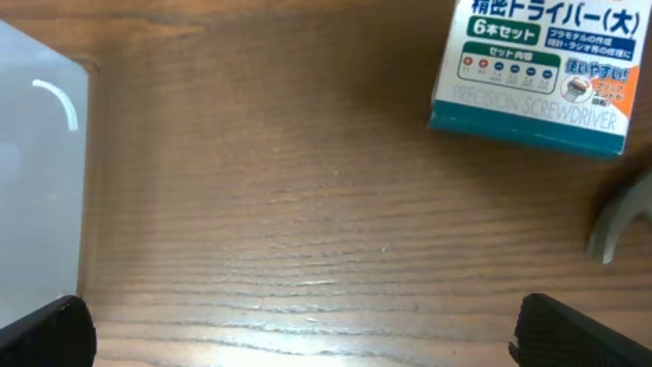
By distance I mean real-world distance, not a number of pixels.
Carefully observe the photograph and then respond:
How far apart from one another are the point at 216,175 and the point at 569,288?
172mm

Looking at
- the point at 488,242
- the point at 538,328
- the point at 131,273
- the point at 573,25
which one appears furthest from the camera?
the point at 131,273

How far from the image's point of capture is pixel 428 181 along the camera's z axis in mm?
215

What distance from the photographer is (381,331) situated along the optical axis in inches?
8.46

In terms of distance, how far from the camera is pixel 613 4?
0.185 m

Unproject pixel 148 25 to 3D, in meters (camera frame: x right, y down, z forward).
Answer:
(-0.097, -0.086, 0.236)

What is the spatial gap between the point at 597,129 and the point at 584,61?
2.8 cm

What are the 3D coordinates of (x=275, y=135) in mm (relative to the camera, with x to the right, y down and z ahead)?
(-25, -24, 225)

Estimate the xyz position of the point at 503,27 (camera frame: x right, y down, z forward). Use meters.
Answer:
(0.074, -0.066, 0.192)

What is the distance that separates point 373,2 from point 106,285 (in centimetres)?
20.1

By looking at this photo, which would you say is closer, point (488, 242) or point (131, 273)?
point (488, 242)

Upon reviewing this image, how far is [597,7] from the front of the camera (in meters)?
0.186

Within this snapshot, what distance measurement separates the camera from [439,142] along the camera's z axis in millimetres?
215

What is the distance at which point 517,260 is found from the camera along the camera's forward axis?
20.9cm

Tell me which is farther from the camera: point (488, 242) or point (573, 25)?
point (488, 242)

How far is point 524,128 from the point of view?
0.191m

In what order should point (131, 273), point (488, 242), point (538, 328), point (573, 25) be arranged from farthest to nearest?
point (131, 273) > point (488, 242) > point (573, 25) > point (538, 328)

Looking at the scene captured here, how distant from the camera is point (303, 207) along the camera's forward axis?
22.2cm

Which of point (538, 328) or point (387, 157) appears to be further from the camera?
point (387, 157)

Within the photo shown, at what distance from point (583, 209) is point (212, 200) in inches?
6.81

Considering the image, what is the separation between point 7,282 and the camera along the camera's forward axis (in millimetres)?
184

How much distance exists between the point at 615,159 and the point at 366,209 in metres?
0.111

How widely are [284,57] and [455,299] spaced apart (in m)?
0.142
